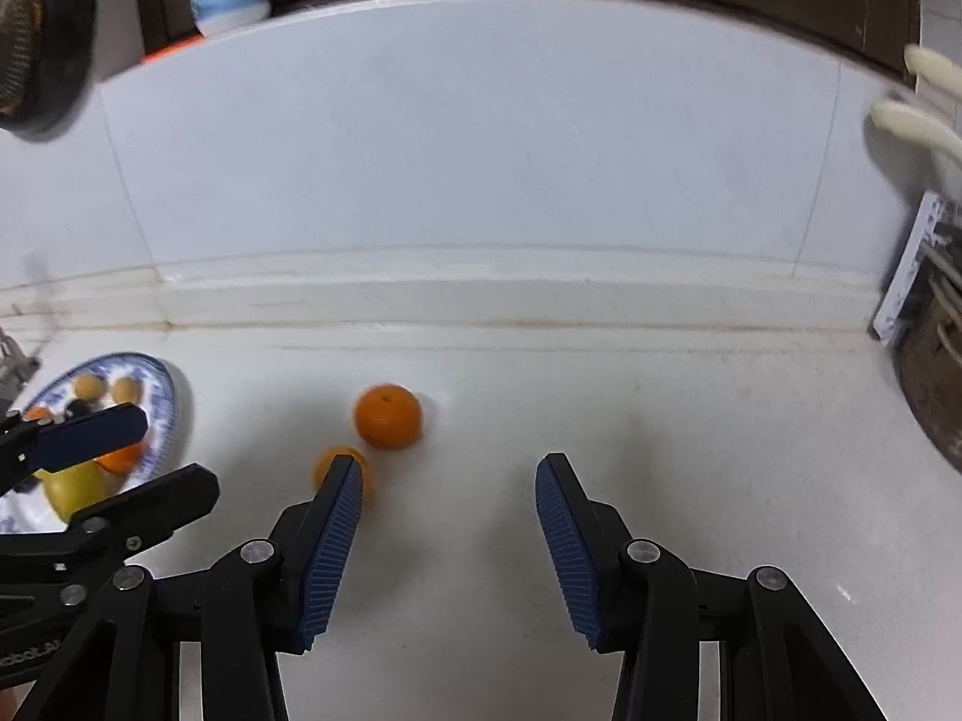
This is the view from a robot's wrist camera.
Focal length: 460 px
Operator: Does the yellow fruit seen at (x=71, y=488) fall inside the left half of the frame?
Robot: yes
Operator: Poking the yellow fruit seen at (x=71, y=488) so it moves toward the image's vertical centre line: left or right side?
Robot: left
